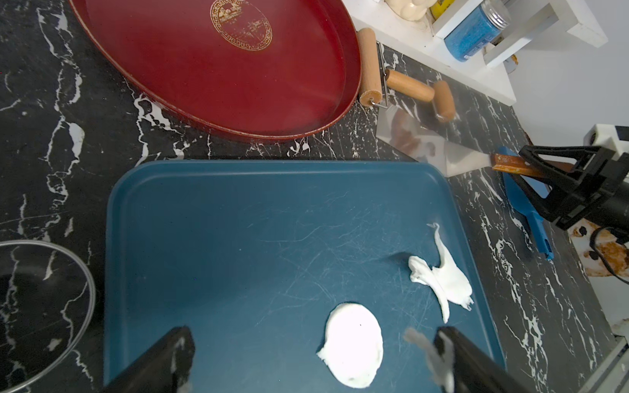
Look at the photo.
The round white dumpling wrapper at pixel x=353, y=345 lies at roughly 228 millimetres from the camera.
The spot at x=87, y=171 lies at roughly 188 millimetres from the camera.
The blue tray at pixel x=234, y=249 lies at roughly 213 millimetres from the camera.
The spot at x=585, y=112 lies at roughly 514 millimetres from the camera.
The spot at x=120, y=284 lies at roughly 173 millimetres from the camera.
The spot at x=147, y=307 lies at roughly 177 millimetres from the camera.
